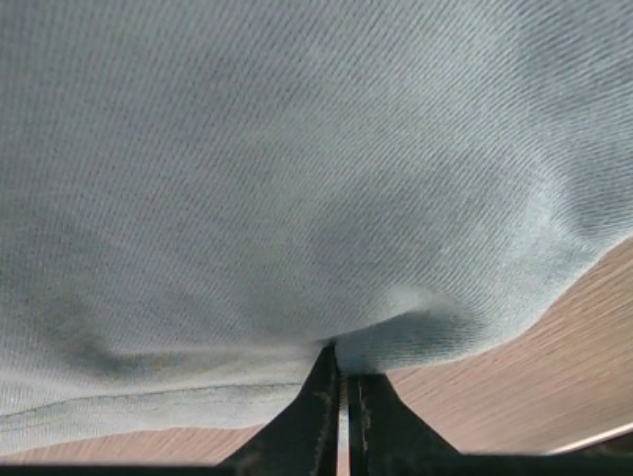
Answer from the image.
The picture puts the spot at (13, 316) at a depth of eleven centimetres.
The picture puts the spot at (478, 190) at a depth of ten centimetres.
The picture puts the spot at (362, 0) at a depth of seven centimetres.
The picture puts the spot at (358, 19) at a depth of seven centimetres.
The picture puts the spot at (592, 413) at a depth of twenty-four centimetres.
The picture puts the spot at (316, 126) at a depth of eight centimetres.
